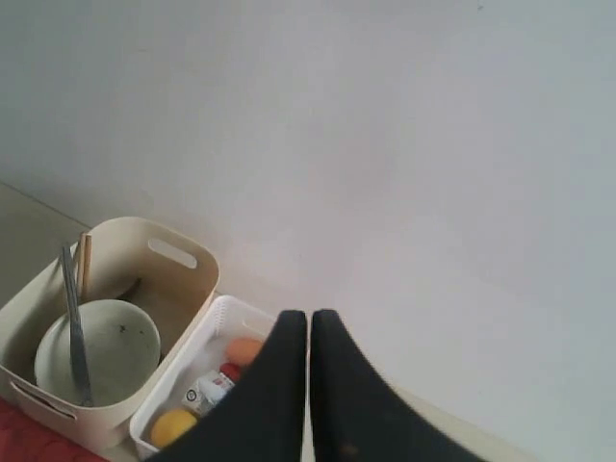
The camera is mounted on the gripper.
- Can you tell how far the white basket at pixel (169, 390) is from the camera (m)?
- approx. 0.605m
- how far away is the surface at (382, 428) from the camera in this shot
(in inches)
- approx. 2.7in
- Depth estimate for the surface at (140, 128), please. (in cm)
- approx. 61.6cm
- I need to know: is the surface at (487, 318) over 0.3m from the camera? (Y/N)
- Y
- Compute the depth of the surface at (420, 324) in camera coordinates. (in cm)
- approx. 63.1cm
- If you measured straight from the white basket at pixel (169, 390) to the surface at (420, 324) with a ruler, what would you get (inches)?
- approx. 13.1in
